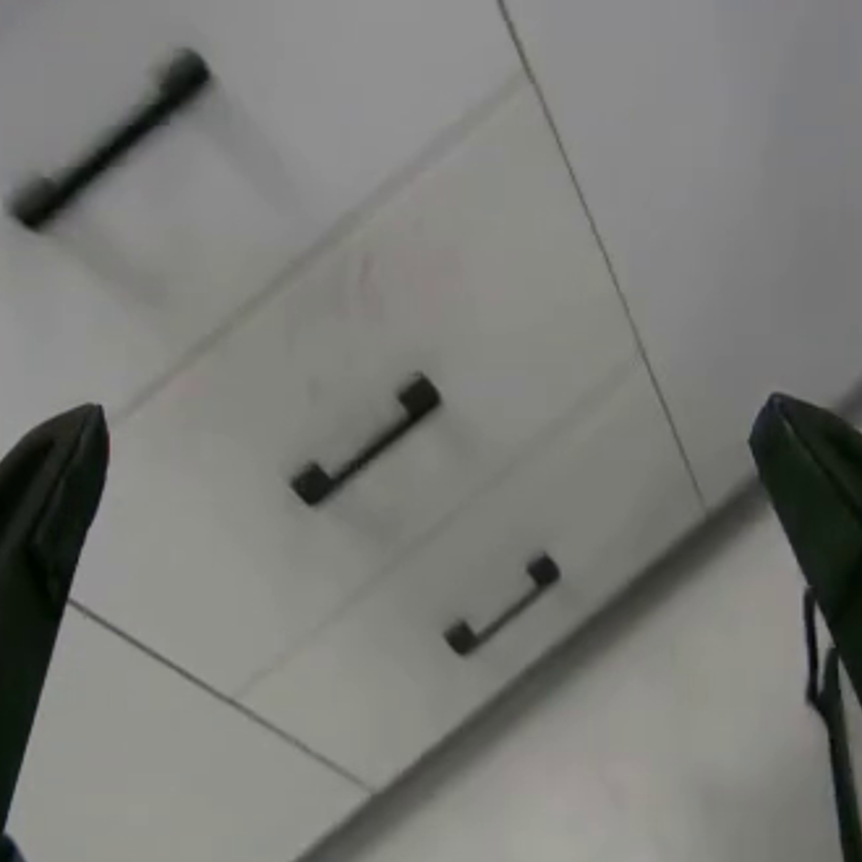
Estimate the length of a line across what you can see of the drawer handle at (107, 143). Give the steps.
Physical span ≈ 9.9 cm
Edge pixels: (18, 220), (204, 60)
Span in the image = √((204 − 18)² + (220 − 60)²) = 245 px
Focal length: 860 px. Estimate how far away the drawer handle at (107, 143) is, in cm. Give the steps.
Distance = focal length × physical span / span in the image = 860 × 9.9 / 245 = 34.8 cm
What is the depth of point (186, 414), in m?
0.430
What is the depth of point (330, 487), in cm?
48.5
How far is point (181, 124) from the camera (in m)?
0.359
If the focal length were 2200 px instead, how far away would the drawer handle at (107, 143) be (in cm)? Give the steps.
Distance = focal length × physical span / span in the image = 2200 × 9.9 / 245 = 88.9 cm
